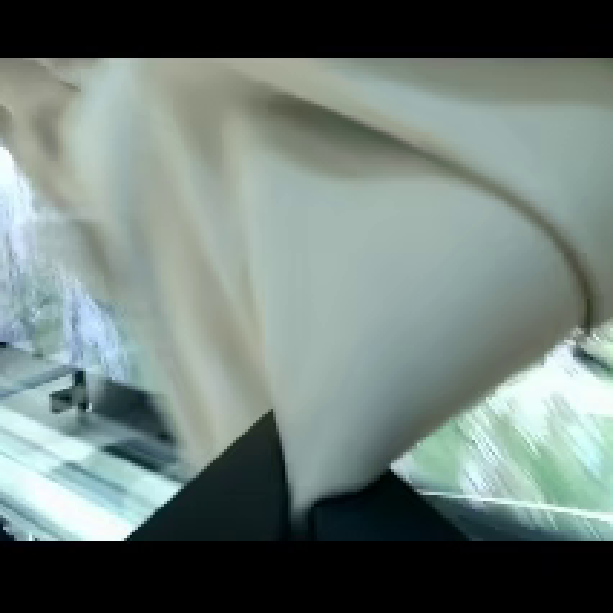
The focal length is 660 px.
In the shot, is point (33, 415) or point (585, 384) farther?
point (33, 415)

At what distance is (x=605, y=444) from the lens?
29.8 centimetres

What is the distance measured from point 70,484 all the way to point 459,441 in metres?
0.409

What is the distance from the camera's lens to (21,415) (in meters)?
0.638

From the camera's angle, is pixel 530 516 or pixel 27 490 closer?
pixel 530 516

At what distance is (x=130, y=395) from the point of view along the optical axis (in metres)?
0.510

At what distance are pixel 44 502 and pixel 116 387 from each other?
8.29 inches

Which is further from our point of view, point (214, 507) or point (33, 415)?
point (33, 415)

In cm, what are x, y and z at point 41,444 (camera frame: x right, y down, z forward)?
(-25.7, 13.4, 62.4)

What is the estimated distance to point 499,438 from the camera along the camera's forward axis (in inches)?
12.97

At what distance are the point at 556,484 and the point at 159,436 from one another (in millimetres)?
296

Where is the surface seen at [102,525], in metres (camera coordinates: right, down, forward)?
(-0.184, 0.198, 0.581)

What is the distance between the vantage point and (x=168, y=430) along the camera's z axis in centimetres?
49.2

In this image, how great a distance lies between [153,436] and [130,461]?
4.8 cm

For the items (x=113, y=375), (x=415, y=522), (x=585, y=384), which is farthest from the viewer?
(x=113, y=375)

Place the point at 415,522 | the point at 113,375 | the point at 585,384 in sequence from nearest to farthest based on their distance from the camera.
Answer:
the point at 415,522 < the point at 585,384 < the point at 113,375

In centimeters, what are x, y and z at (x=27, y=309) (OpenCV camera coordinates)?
(-24.9, 0.2, 57.9)

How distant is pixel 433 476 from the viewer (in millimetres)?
358

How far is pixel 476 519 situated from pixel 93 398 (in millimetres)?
338

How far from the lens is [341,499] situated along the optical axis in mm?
113

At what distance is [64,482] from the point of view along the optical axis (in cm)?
60.9

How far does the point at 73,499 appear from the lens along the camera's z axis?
0.606 metres
